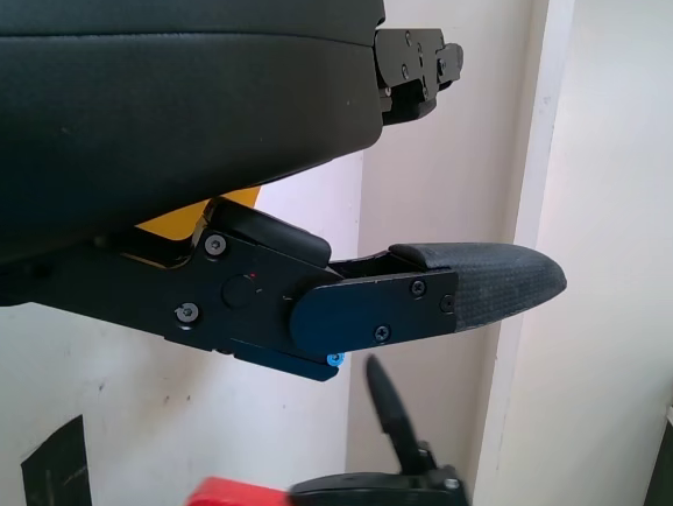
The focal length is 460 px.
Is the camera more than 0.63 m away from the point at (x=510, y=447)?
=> Yes.
